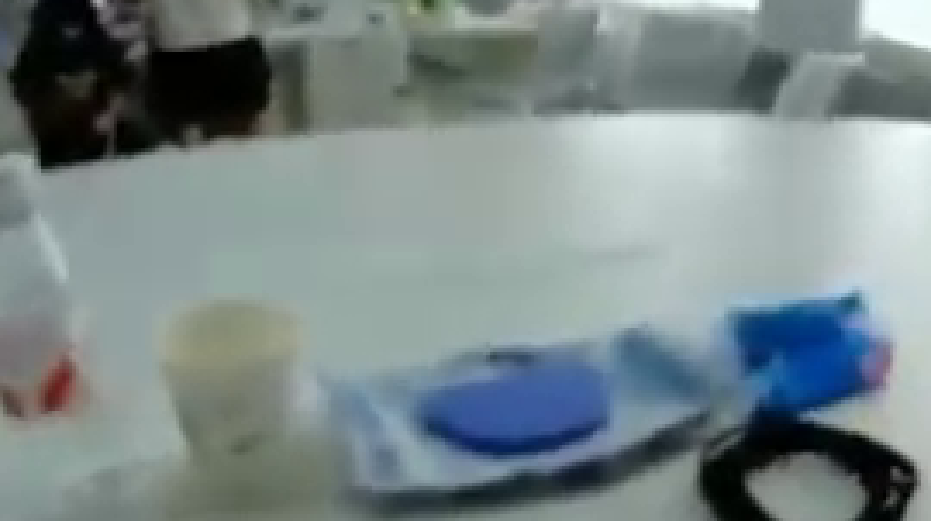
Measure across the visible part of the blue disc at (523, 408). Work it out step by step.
Physical size ≈ 10.6 cm
Edges: (424, 428), (606, 392)
Apparent size = sqrt((606 - 424)^2 + (428 - 392)^2) = 186 px
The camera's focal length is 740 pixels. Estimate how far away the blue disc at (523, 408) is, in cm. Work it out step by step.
Depth = focal length * physical size / apparent size = 740 * 10.6 / 186 = 42.2 cm
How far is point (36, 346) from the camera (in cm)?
26.8
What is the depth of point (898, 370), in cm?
47.4
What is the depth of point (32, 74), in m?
2.026
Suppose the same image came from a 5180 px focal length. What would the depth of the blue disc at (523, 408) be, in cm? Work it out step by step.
Depth = focal length * physical size / apparent size = 5180 * 10.6 / 186 = 295.2 cm
